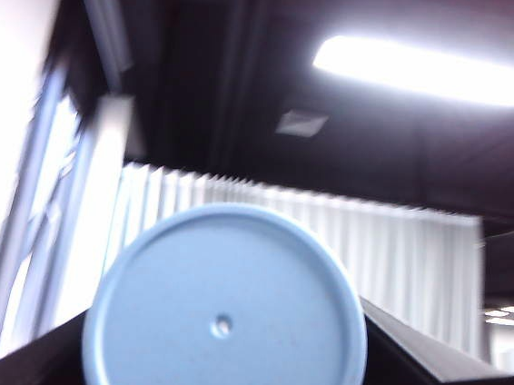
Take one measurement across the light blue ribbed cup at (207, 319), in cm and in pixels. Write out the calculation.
Real size ≈ 5.7 cm
Edge pixels: (86, 319), (363, 319)
Size in the image = 363 - 86 = 277 px
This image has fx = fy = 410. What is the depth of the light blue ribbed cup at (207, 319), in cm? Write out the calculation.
Distance from the camera = focal length * real size / size in the image = 410 * 5.7 / 277 = 8.4 cm
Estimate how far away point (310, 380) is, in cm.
8.3
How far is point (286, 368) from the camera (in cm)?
8.3
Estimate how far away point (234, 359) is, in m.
0.08
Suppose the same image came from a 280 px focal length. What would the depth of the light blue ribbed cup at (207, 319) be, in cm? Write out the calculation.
Distance from the camera = focal length * real size / size in the image = 280 * 5.7 / 277 = 5.8 cm
